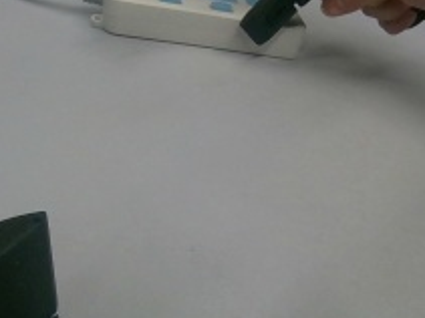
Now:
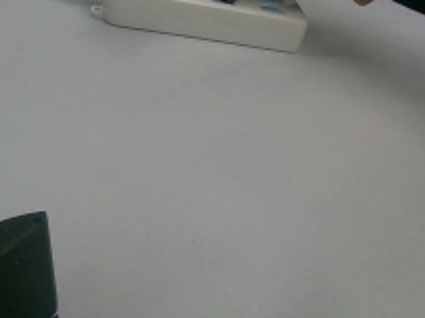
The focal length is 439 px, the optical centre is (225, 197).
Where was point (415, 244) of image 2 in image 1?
[416, 248]
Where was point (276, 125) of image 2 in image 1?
[275, 131]
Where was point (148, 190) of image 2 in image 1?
[146, 196]
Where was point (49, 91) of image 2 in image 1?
[49, 99]
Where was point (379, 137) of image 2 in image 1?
[379, 142]
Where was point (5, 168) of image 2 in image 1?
[4, 175]
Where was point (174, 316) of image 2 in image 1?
out of view
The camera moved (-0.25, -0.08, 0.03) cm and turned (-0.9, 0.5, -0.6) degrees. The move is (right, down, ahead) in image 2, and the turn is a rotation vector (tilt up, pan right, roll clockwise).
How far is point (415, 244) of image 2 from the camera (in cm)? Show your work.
Match in image 1: (416, 248)
Lens distortion: small
Without the rotation = (416, 248) rotated by (0.9, -0.5, 0.6) degrees = (411, 243)
Parallax in x = 411 − 415 = -4 px, too small to triangulate
Depth by eye ≈ 23.8 cm
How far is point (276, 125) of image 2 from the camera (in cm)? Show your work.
Match in image 1: (275, 131)
Lens distortion: small
Without the rotation = (275, 131) rotated by (0.9, -0.5, 0.6) degrees = (272, 125)
Parallax in x = 272 − 276 = -4 px, too small to triangulate
Depth by eye ≈ 28.9 cm
